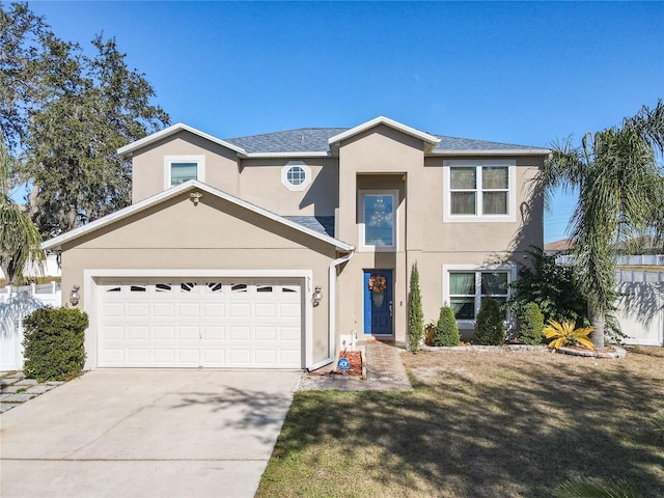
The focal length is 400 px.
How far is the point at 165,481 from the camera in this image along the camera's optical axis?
15.9 feet

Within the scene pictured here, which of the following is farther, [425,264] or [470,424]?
[425,264]

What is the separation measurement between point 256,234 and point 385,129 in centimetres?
509

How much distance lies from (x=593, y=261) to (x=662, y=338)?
4.22m

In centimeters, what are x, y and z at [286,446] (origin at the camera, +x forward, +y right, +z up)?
(573, -65, -285)

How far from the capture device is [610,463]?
516 centimetres

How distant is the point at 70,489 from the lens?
4727mm

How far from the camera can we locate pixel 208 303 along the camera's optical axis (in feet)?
32.4

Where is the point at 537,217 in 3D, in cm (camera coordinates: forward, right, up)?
(1253, 650, 100)

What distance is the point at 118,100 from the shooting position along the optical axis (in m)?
23.2

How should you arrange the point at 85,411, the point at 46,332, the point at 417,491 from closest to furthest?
the point at 417,491 → the point at 85,411 → the point at 46,332

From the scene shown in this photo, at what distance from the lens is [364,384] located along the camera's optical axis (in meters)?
8.54

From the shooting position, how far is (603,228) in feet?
33.4

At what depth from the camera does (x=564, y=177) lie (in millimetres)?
11445

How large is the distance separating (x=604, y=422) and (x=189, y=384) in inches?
310

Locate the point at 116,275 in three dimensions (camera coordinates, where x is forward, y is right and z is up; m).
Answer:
(9.78, -5.30, -0.65)

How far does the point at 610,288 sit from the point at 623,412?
4676mm

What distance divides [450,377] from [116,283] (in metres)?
8.39

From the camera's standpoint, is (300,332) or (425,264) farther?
(425,264)

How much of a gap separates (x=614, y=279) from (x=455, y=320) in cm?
432

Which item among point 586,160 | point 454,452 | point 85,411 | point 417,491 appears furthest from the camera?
point 586,160

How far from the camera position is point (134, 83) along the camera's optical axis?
77.5 feet

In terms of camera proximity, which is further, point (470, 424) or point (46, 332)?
point (46, 332)
